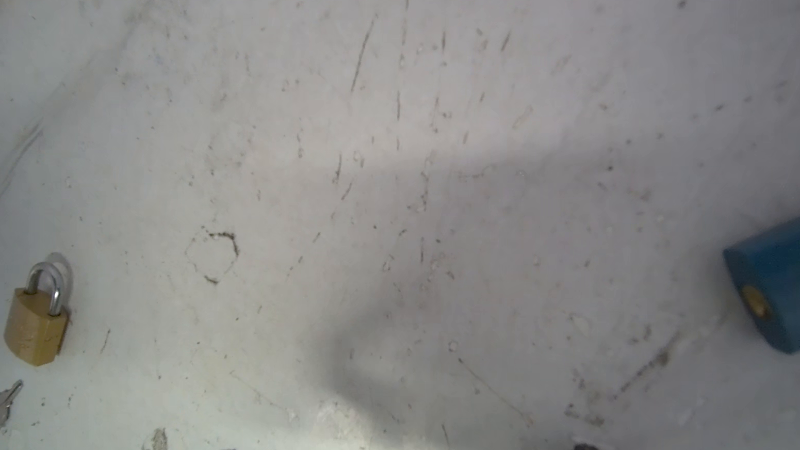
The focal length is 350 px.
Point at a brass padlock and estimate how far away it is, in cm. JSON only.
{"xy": [38, 315], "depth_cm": 15.0}
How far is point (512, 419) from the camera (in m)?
0.104
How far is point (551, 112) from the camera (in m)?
0.094
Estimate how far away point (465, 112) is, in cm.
10.1
